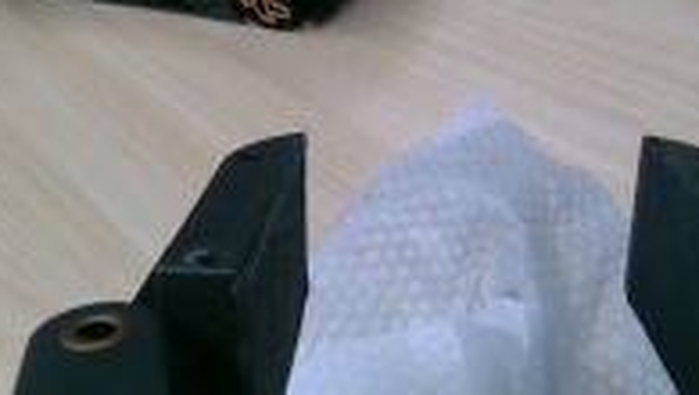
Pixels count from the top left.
<question>hey which is further back, the wipe seen at column 478, row 353 or the spot at column 500, row 8</question>
<answer>The spot at column 500, row 8.</answer>
<question>Tell me the distance from the camera to the spot at column 116, row 166. I need it in meters.</question>
<answer>~0.209 m.</answer>
<question>Work out how far the spot at column 399, row 123 is from the camera's viewpoint. I need it in meters.</question>
<answer>~0.194 m.</answer>
<question>Checking: how far is the spot at column 55, row 145 from my camera right now? I need it in meters.</question>
<answer>~0.220 m.</answer>
<question>Estimate the distance between the camera and the spot at column 403, row 77. I need it in meters.</question>
<answer>~0.203 m.</answer>
<question>Identify the one closer to the camera: the spot at column 252, row 224 or the spot at column 338, row 260.</question>
<answer>The spot at column 252, row 224.</answer>
<question>What's the 3D distance the wipe seen at column 478, row 353 to the spot at column 55, row 145? I need it in meters.</question>
<answer>~0.135 m.</answer>
